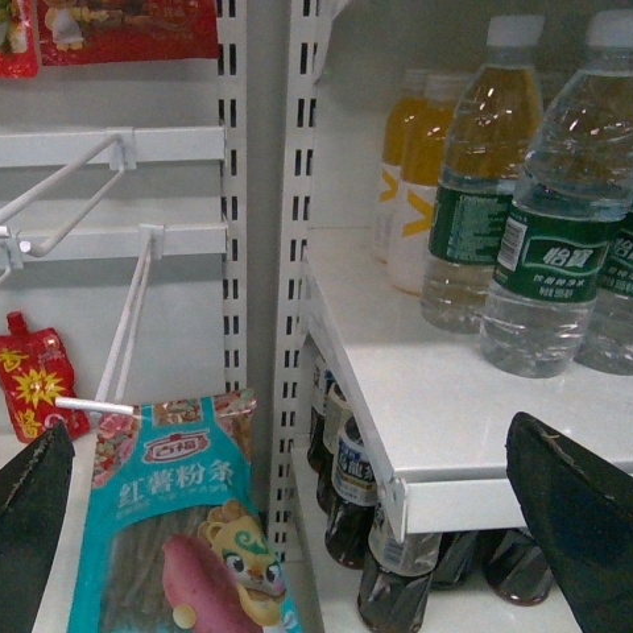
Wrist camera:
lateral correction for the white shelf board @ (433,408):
right 12 cm
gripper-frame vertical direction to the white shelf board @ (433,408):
down
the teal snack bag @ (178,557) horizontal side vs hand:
left
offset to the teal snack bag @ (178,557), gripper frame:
left 6 cm, down 34 cm, forward 23 cm
